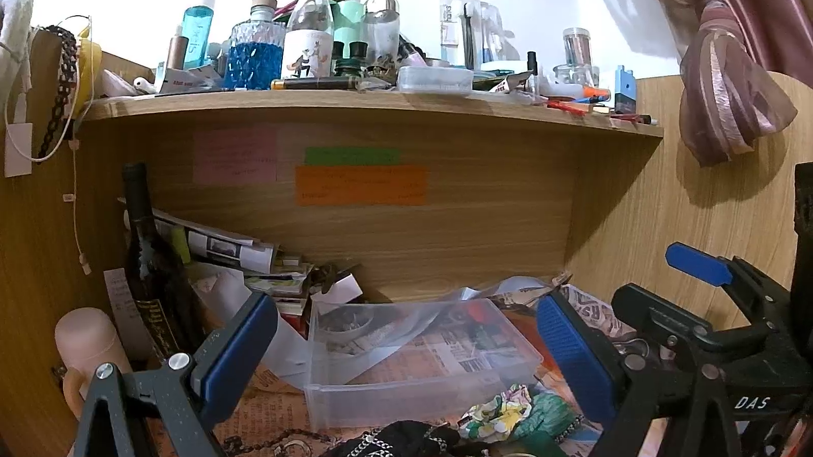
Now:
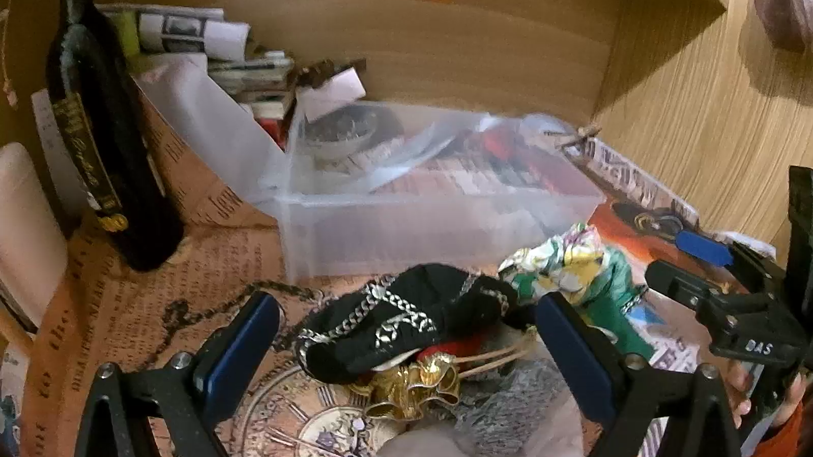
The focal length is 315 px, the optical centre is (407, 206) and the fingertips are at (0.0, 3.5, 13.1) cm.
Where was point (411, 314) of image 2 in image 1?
[381, 451]
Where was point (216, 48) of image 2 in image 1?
[249, 265]
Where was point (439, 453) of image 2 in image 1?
out of view
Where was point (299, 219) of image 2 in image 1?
[319, 397]
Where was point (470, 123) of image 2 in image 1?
[452, 298]
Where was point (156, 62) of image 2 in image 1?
[206, 272]
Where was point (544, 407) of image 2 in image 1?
out of view
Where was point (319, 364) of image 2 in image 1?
out of view
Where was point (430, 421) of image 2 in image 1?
out of view
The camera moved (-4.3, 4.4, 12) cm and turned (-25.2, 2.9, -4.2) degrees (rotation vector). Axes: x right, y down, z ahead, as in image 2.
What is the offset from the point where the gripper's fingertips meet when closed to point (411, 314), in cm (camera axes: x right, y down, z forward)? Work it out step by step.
Match in image 1: (381, 451)
Lens distortion: too large to triangulate
Depth ≈ 12.7 cm
Right of the camera ≈ 0.2 cm
Down from the camera ≈ 4.5 cm
From the fingertips = (right, down, depth) - fingertips = (0.2, 4.5, 12.7) - (0.0, 3.5, 13.1) = (0.2, 1.0, -0.4) cm
If I closed now, would that point be between the fingertips? yes
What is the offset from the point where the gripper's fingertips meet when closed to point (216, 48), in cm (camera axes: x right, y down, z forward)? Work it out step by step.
Match in image 1: (249, 265)
Lens distortion: too large to triangulate
Depth ≈ 21.0 cm
Right of the camera ≈ -16.5 cm
Down from the camera ≈ -13.8 cm
From the fingertips = (right, down, depth) - fingertips = (-16.5, -13.8, 21.0) - (0.0, 3.5, 13.1) = (-16.5, -17.3, 7.9) cm
If I closed now, would that point be between the fingertips? no
